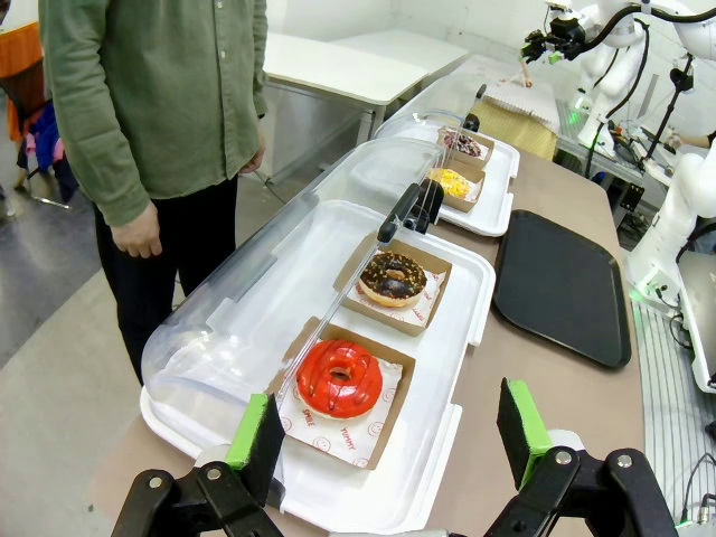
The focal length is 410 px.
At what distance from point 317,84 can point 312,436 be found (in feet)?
3.582

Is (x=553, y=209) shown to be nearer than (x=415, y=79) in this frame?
Yes

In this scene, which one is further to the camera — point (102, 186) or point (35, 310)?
point (35, 310)

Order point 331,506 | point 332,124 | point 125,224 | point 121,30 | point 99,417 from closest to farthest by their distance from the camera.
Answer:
point 331,506
point 121,30
point 125,224
point 99,417
point 332,124

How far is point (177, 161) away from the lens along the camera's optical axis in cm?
64.4

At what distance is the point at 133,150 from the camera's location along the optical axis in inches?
23.24

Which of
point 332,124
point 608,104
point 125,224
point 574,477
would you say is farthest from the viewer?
point 332,124

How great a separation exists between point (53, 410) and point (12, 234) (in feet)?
3.646

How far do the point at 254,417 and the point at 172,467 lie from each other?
30.2cm

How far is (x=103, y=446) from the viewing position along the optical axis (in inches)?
39.99

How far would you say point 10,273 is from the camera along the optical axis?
4.505 feet

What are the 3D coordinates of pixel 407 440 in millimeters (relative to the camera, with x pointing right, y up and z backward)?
(53, -175, -403)

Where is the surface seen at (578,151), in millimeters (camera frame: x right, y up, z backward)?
(1007, 560, -1603)

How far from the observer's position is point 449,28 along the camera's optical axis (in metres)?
2.509

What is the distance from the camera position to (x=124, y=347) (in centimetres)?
128.4

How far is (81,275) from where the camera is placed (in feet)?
4.804

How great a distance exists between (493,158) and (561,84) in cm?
206.2

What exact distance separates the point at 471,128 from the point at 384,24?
6.666ft

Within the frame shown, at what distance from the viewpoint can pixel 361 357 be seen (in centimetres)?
43.5

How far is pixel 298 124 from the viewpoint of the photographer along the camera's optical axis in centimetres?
223.9

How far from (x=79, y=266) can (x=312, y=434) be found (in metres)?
1.624

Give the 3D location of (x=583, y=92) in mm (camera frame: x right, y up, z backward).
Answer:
(1352, 1093, -2001)

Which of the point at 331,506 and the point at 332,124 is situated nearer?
the point at 331,506
